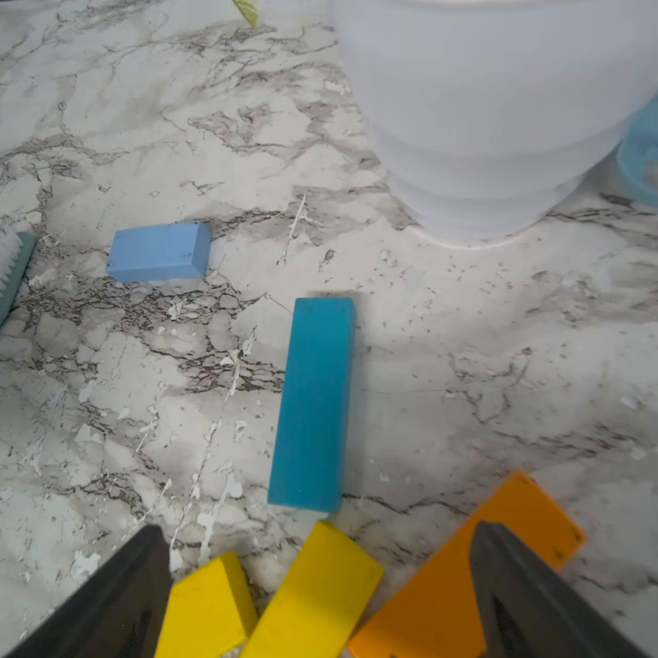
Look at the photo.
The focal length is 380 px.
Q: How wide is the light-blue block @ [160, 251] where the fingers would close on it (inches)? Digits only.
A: 1.3
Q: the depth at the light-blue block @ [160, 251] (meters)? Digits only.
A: 0.224
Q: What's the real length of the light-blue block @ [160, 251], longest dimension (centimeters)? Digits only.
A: 6.4
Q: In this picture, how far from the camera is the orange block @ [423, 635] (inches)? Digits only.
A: 5.3
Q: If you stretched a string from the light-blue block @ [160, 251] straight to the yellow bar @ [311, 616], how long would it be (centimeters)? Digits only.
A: 18.9
